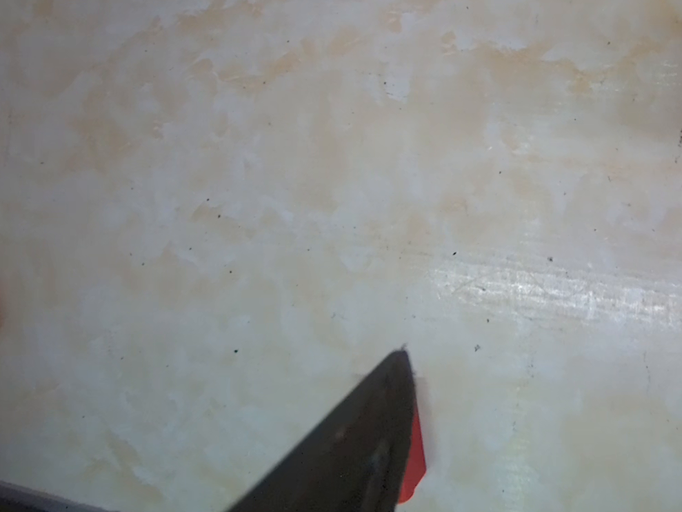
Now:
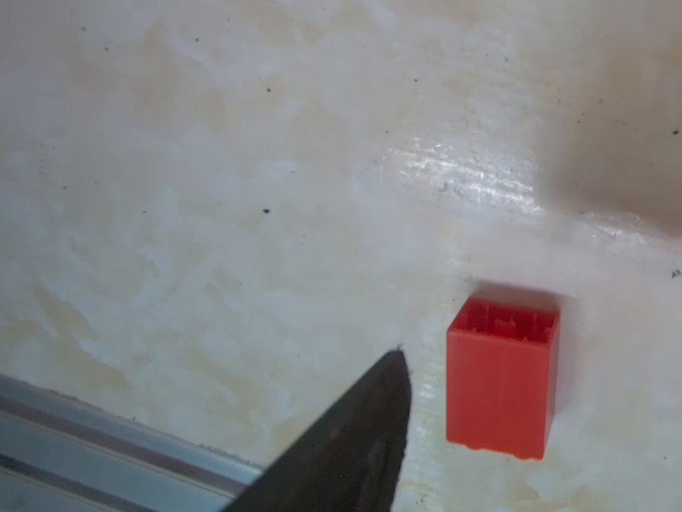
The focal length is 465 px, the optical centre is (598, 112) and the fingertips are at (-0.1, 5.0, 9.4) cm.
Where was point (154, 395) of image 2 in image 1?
[179, 503]
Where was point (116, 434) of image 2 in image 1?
out of view
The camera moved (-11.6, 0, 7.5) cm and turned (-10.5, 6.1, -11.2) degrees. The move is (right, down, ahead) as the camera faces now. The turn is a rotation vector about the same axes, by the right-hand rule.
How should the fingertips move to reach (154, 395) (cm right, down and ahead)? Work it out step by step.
Same point in image 1: (179, 503)
Lens distortion: small
With the camera's turn undone = (179, 503) rotated by (10.5, -6.1, 11.2) degrees = (75, 321)
Shift in x = 75 − 154 = -79 px
Pixels from centre = 75 − 598 = -523 px
Depth = (focal length × move right − pixels from centre × move ahead) ÷ shift = (465 × (-11.6) − (-523) × 7.5) ÷ (-79) = (-5394 − (-3922.5)) ÷ (-79) = -1471.5 ÷ (-79) = 18.6 cm
Right of the camera ≈ -17.8 cm
Down from the camera ≈ 10.6 cm
From the fingertips = (right, down, depth) − fingertips = (-17.8, 10.6, 18.6) − (-0.1, 5.0, 9.4) = (-17.7, 5.6, 9.2) cm
Is that point where the fingertips would close? no
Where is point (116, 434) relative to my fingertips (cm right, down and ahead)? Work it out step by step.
Same point in image 1: out of view, so can't triangulate
Depth ≈ 18.7 cm
Right of the camera ≈ -19.4 cm
Down from the camera ≈ 12.2 cm
From the fingertips = (right, down, depth) − fingertips = (-19.4, 12.2, 18.7) − (-0.1, 5.0, 9.4) = (-19.3, 7.2, 9.3) cm
Is that point where the fingertips would close? no
